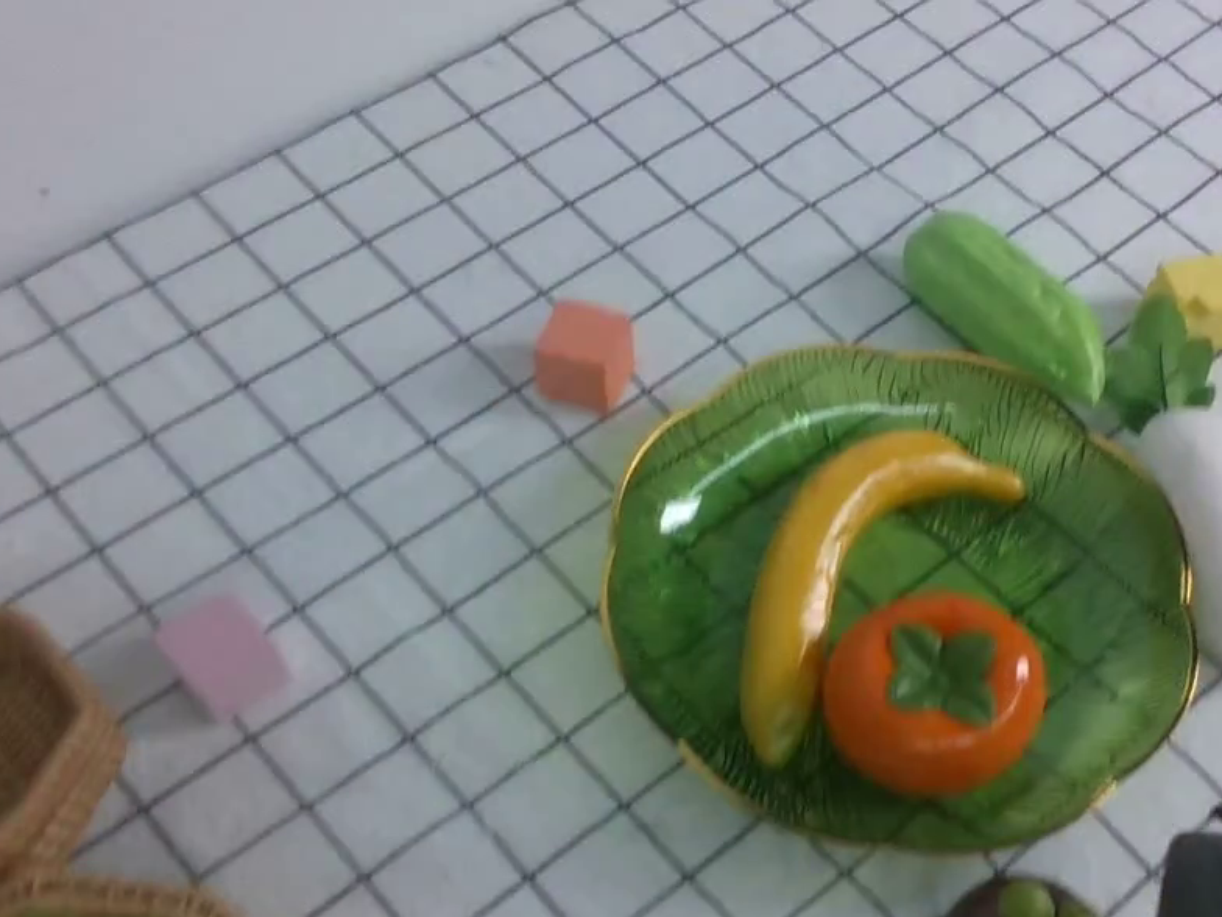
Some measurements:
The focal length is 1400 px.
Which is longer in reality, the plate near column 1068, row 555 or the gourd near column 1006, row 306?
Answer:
plate
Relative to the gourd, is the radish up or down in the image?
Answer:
down
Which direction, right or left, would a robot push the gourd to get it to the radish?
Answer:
right
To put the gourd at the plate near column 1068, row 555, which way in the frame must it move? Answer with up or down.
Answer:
down
